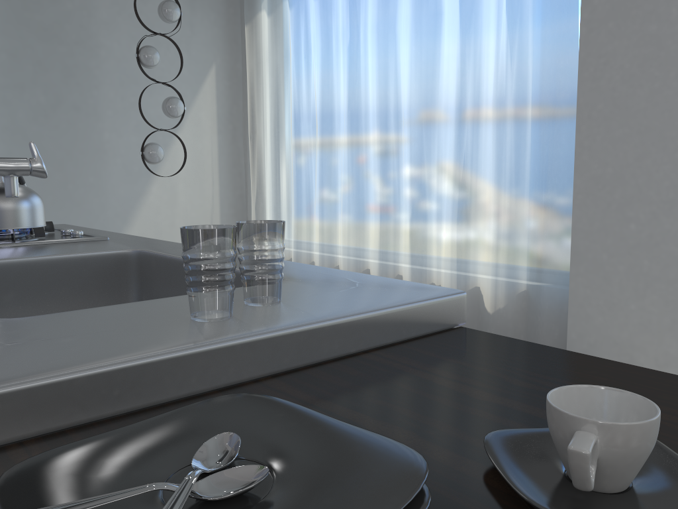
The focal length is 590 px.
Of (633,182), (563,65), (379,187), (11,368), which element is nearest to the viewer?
(11,368)

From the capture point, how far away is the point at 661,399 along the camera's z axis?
62 centimetres

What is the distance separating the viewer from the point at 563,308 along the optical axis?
123 inches

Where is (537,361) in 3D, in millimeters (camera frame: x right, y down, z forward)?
(256, 138, 755)

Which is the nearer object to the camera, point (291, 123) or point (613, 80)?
point (613, 80)

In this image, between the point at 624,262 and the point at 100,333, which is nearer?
the point at 100,333

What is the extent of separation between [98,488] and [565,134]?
306 centimetres

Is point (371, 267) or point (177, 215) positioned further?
point (177, 215)

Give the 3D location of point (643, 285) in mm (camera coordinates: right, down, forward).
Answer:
(1411, 143, 2718)

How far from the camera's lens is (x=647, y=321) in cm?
272

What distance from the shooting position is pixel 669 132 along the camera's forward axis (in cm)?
258

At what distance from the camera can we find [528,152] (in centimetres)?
325

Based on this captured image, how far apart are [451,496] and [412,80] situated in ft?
11.7

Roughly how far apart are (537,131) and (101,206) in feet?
11.1

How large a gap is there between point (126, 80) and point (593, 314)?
390 cm

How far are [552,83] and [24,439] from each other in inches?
120

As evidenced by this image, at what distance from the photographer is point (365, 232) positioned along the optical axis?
4290 millimetres

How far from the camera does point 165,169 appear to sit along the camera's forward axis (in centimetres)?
504

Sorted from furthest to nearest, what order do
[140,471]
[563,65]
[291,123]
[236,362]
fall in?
[291,123] > [563,65] > [236,362] > [140,471]

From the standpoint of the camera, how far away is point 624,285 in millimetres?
2786

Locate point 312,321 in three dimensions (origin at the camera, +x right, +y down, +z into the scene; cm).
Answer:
(-3, 9, 75)

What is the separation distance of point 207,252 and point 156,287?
0.87 metres

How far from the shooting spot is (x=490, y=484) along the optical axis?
450mm
